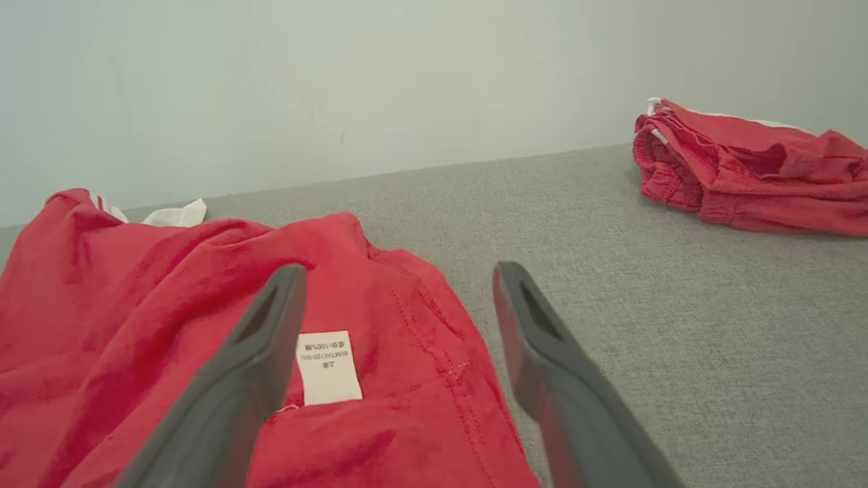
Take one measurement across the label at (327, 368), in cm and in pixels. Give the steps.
Physical size ≈ 3.2 cm
Endpoints: (321, 332), (334, 403)
Size in pixels = √((334 - 321)² + (403 - 332)²) = 72 px
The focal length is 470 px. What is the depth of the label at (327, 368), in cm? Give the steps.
Distance = focal length × physical size / size in pixels = 470 × 3.2 / 72 = 20.9 cm
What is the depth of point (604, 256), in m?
0.289
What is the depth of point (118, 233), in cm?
30.2
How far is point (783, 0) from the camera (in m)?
0.529
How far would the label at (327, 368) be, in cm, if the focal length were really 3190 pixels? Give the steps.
Distance = focal length × physical size / size in pixels = 3190 × 3.2 / 72 = 141.8 cm
